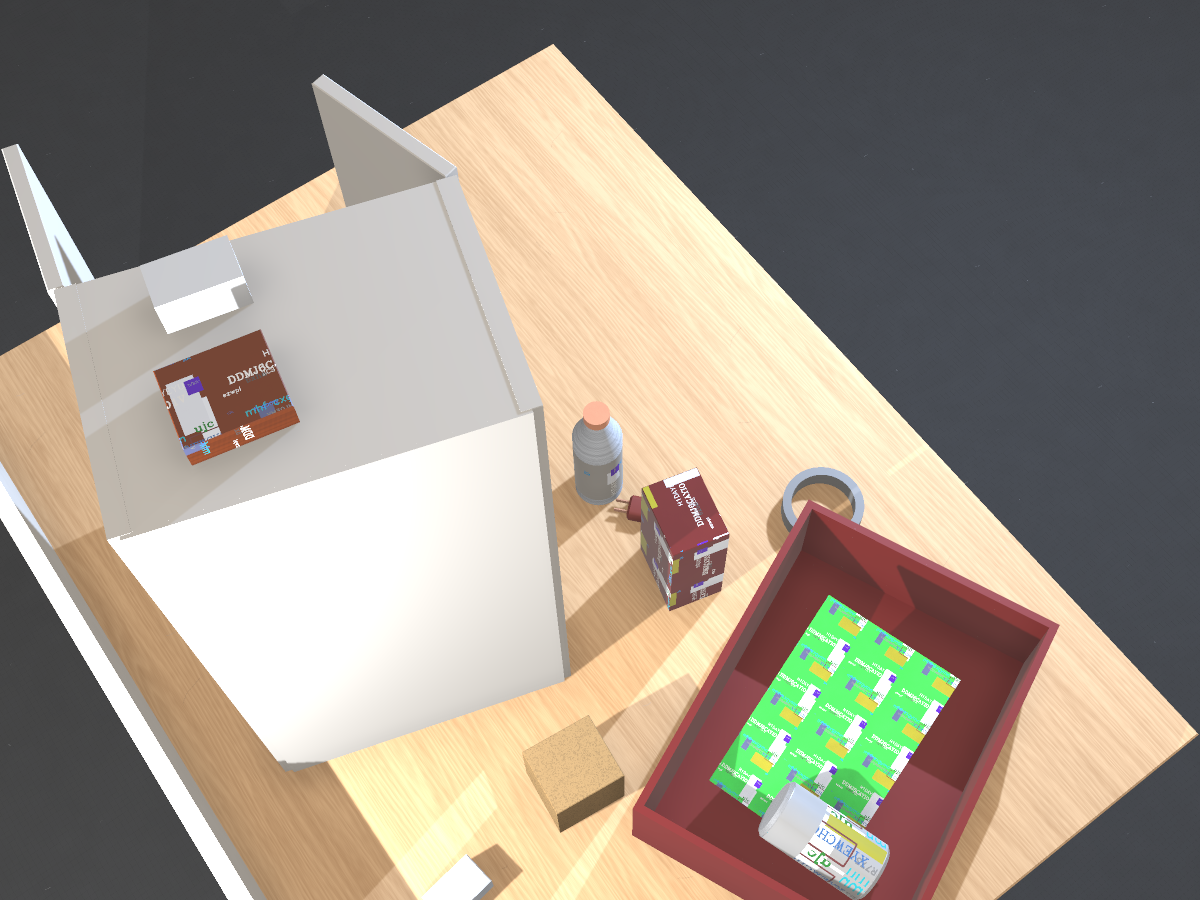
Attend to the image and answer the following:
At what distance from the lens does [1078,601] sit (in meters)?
2.618

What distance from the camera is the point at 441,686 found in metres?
1.596

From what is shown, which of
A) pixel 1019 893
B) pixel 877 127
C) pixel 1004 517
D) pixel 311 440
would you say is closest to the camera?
pixel 311 440

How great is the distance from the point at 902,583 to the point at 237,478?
863mm

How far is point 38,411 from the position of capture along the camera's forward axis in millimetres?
1889

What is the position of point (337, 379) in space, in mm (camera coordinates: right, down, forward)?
(-202, -54, 1158)

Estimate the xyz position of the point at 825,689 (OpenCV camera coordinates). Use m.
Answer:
(0.240, 0.255, 1.601)

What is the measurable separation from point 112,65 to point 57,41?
0.146 m

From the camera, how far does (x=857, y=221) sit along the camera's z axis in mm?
2989

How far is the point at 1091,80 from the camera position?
3.141m

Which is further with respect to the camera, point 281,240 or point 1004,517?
point 1004,517

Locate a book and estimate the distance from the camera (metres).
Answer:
(837, 718), 1.594 metres

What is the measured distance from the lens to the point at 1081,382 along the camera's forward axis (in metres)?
2.815

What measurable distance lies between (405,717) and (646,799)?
0.289 meters

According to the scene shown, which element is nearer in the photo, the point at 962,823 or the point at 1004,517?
the point at 962,823

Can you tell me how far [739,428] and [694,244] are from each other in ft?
0.916

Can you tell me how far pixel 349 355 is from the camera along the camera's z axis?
3.832ft

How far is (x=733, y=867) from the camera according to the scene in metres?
1.506
